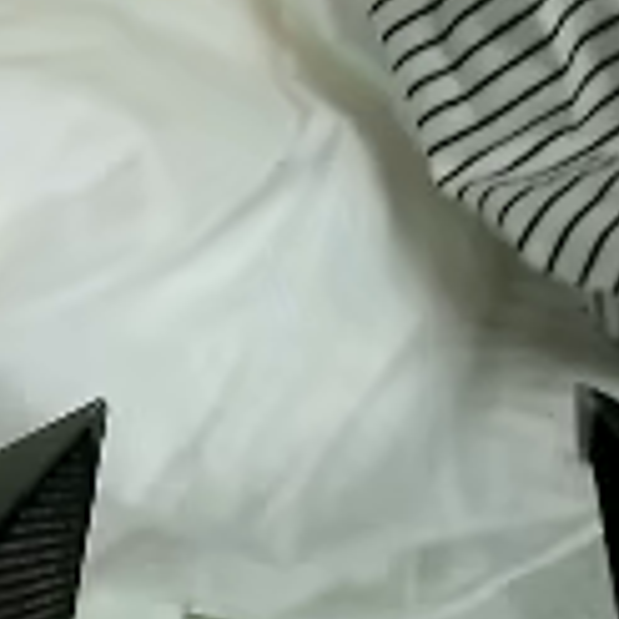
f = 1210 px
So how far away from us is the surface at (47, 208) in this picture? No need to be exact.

28 cm

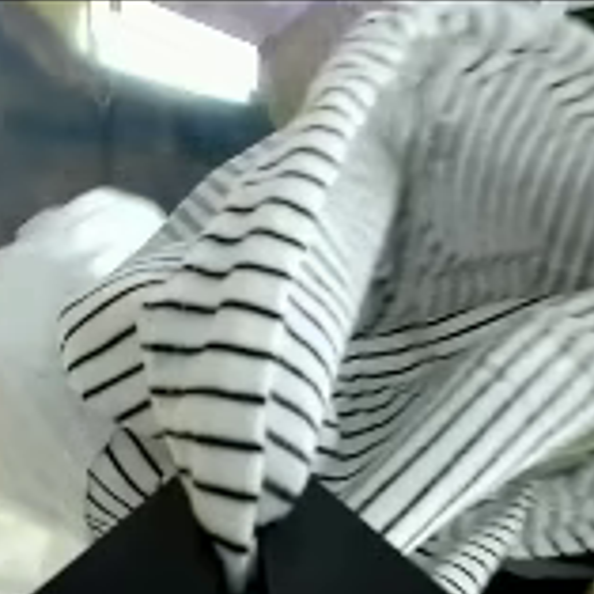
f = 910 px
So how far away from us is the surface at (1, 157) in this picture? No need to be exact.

41 cm

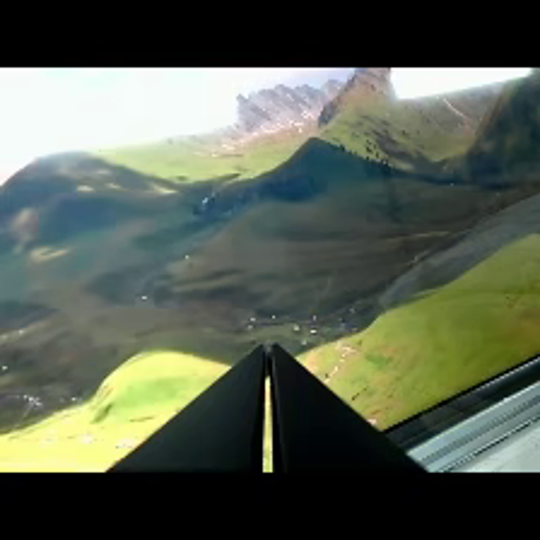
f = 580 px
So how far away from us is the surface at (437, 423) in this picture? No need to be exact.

60 cm

